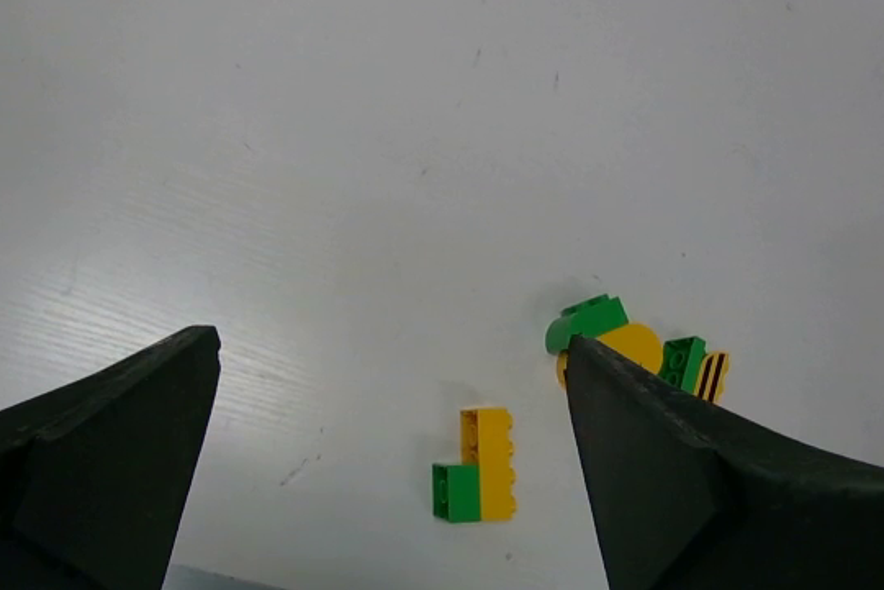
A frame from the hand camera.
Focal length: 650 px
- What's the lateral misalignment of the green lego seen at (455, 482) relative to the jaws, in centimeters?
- Right: 2.9 cm.
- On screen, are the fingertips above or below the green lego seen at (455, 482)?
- Above.
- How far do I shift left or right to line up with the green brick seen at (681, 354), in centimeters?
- Right: 18.7 cm.
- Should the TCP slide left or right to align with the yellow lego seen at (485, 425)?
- Right.
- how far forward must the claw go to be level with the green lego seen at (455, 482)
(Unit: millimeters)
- 58 mm.
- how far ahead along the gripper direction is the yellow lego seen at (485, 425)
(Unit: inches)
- 3.5 in.
